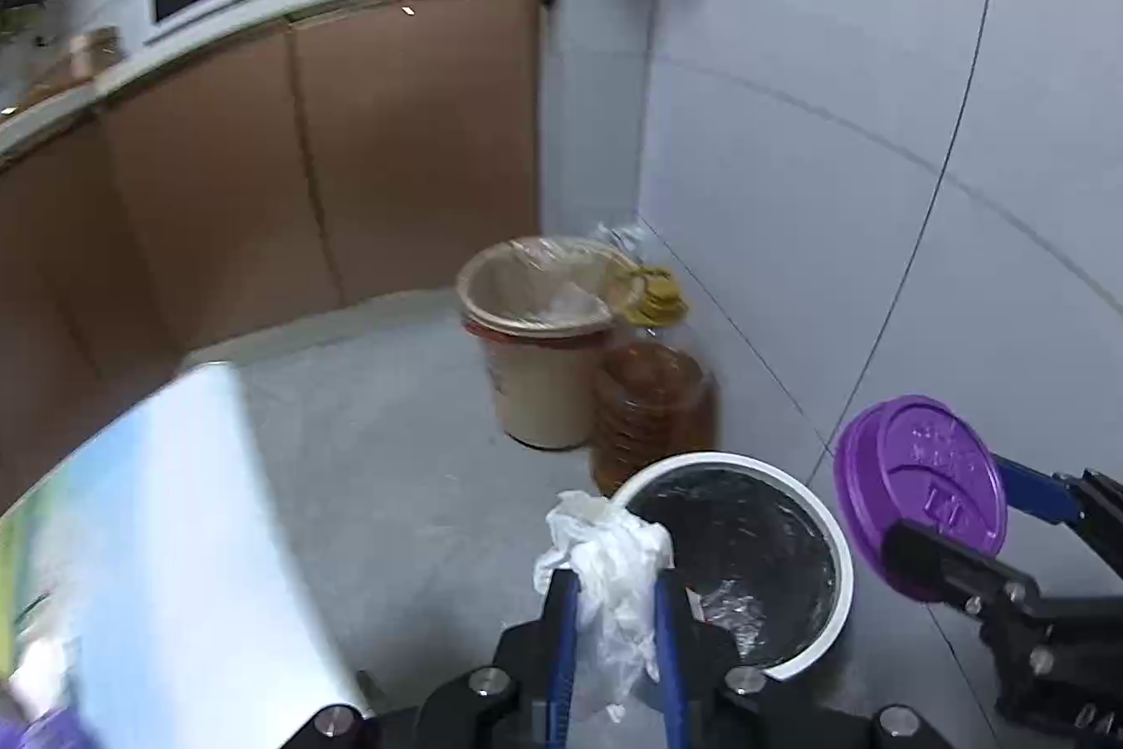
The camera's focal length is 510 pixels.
(1) In a per-half count of items, which half's total, right or left, does the purple cup lid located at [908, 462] not add to?
A. left B. right
Solution: A
(2) To slide the purple cup lid toward the centre of the photo, which side of it should you push on, right or left?
A. right B. left
Solution: A
